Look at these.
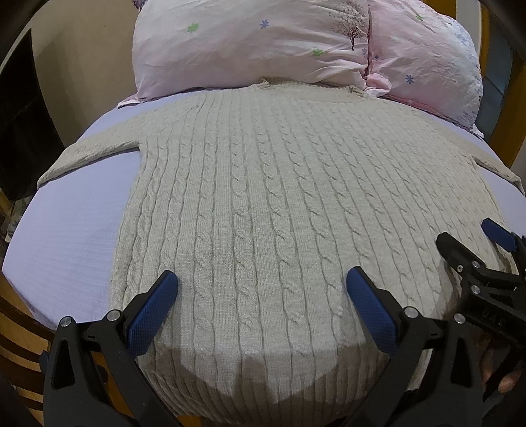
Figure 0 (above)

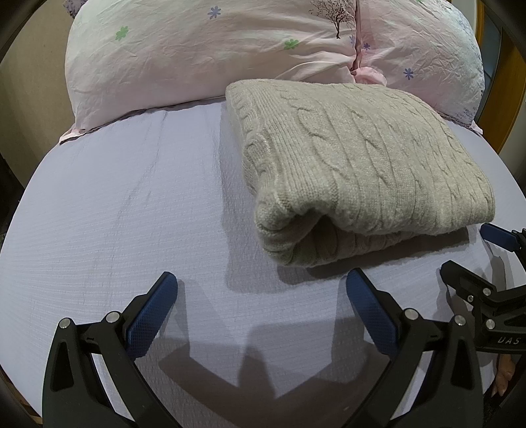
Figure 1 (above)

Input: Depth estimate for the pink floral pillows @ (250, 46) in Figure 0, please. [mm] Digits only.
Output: 268
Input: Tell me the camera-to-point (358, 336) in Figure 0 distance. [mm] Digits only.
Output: 85
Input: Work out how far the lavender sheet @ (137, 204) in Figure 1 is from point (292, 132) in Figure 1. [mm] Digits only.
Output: 126
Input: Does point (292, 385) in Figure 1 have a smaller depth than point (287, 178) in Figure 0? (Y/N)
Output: Y
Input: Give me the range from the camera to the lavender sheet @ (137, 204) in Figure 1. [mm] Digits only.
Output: 137
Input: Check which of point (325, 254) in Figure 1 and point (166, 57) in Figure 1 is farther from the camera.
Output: point (166, 57) in Figure 1
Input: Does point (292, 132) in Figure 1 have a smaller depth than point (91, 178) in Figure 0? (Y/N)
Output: Y
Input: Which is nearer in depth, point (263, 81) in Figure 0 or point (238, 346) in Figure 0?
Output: point (238, 346) in Figure 0
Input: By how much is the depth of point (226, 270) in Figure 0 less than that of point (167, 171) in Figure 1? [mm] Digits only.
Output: 45
